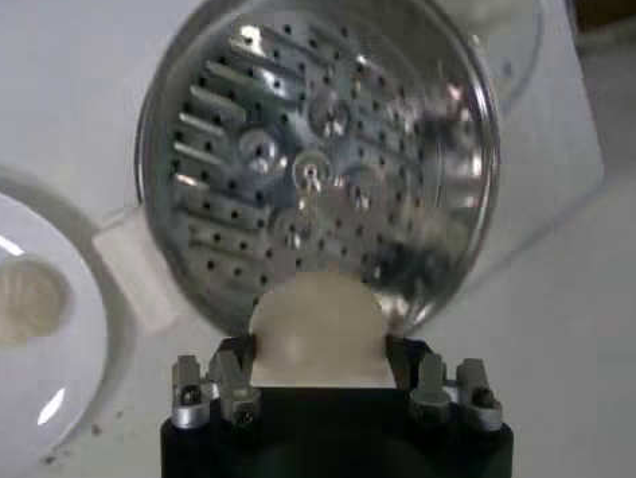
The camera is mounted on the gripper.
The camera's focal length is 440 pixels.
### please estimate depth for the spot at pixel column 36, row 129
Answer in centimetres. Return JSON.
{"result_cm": 42.2}

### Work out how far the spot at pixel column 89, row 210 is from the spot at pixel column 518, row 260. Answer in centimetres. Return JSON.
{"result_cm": 60.7}

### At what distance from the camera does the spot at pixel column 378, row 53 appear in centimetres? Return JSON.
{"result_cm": 38.0}

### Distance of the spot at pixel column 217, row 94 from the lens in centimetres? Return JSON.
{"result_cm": 34.6}

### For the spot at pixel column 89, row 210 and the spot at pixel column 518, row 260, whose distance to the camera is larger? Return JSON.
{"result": "spot at pixel column 518, row 260"}

